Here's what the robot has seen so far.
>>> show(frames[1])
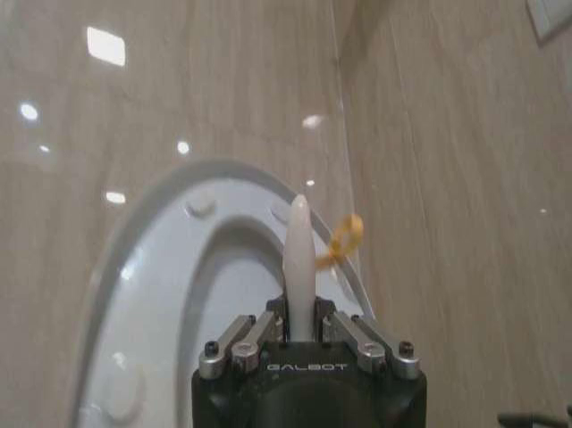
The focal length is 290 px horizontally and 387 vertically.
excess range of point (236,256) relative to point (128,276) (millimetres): 115
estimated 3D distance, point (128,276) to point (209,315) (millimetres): 111
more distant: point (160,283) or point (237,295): point (237,295)
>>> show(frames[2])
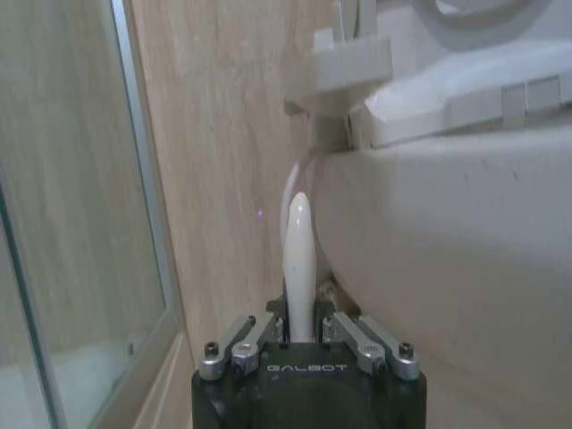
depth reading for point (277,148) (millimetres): 706
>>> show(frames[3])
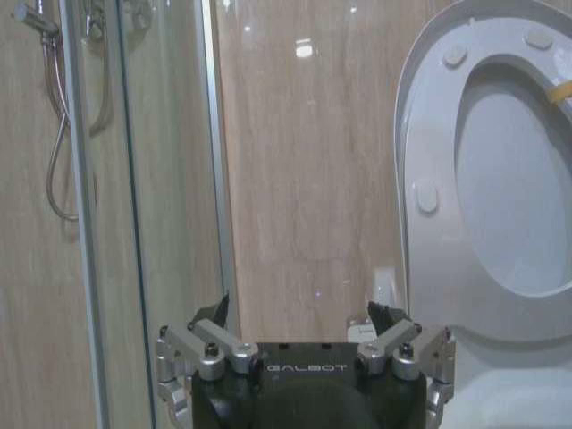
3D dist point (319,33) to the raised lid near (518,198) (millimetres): 604
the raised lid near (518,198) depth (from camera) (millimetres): 487
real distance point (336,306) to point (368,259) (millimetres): 135
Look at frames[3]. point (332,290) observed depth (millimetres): 835
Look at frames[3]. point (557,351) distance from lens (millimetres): 474
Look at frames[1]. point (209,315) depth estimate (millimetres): 398
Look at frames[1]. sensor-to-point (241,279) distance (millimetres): 442
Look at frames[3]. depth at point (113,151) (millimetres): 876
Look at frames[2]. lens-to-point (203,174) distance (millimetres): 704
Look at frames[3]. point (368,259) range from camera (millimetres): 819
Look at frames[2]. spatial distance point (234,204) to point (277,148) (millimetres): 148
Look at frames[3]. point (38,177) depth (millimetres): 915
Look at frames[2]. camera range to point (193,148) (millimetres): 699
